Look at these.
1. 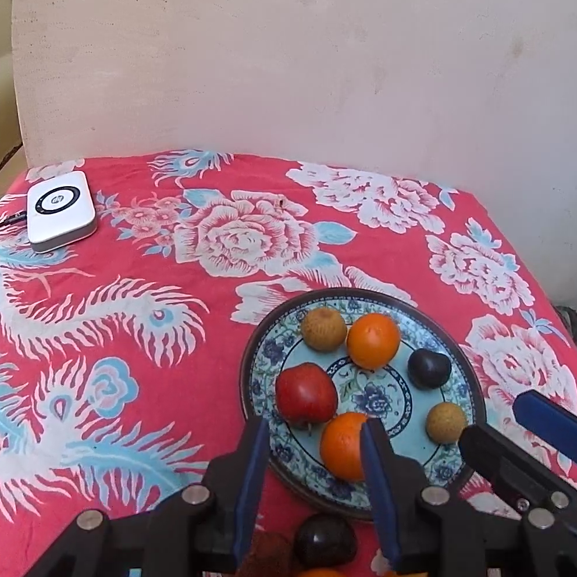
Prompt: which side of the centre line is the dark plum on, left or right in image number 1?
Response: right

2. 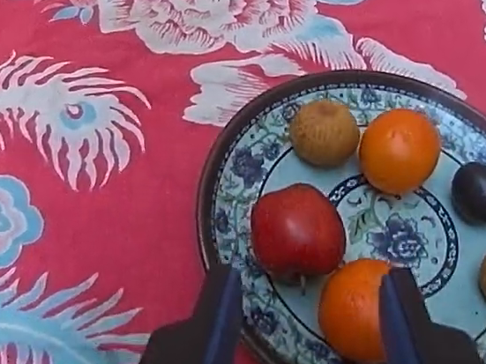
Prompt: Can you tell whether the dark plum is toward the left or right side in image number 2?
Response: right

